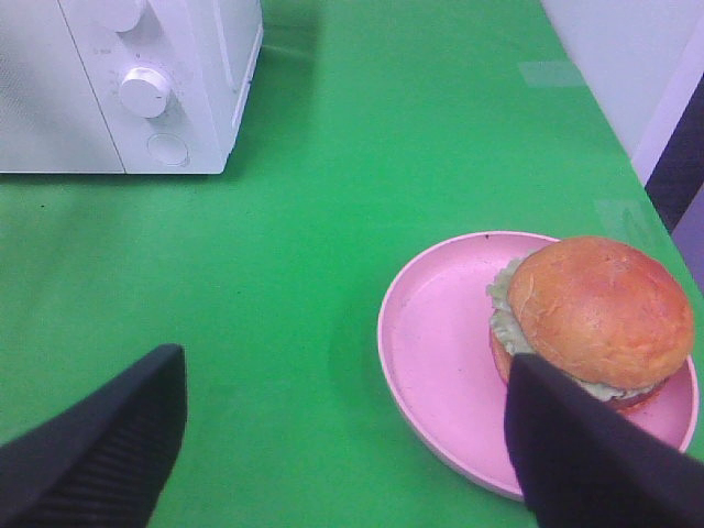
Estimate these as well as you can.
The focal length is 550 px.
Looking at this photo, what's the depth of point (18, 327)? about 42.6 cm
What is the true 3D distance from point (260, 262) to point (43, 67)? about 22.6 cm
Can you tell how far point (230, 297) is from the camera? about 44.4 cm
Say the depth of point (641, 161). about 58.7 cm
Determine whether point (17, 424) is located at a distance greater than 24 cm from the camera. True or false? true
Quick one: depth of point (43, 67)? about 43.3 cm
